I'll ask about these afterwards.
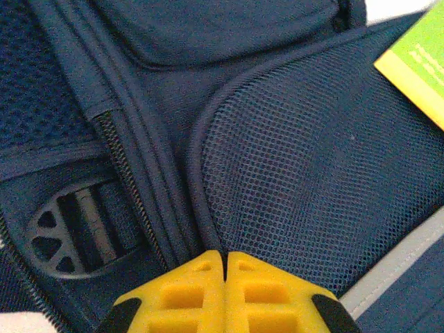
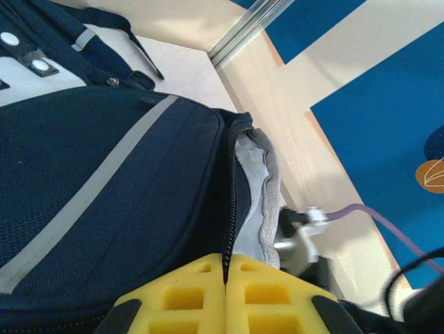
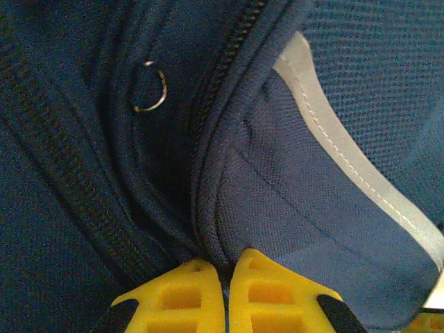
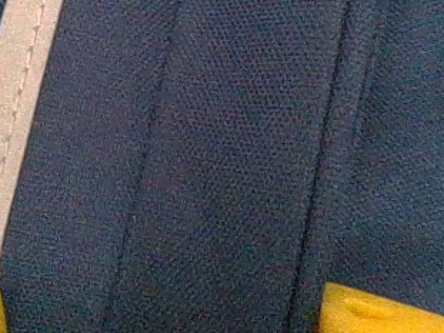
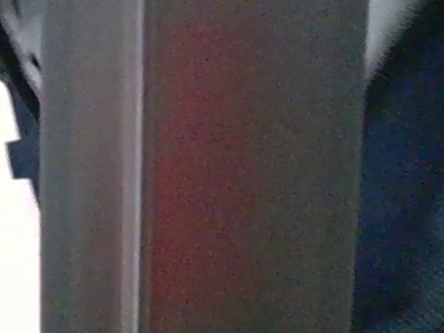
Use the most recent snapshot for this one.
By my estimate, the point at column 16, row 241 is 456 mm from the camera.
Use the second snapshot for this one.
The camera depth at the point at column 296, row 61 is 585 mm.
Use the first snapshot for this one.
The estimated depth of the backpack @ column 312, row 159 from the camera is 116 mm.
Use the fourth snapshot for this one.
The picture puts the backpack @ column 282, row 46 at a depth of 93 mm.
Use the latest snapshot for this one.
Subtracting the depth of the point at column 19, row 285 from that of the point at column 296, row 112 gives -396 mm.
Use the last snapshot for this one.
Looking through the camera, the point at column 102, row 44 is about 54 mm away.
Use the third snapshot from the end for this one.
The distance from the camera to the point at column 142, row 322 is 56 mm.
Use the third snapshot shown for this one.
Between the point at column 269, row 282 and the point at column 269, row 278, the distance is 1 mm.
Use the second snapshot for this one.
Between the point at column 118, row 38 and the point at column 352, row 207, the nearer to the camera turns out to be the point at column 118, row 38.
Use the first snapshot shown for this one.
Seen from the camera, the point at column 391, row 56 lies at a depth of 138 mm.
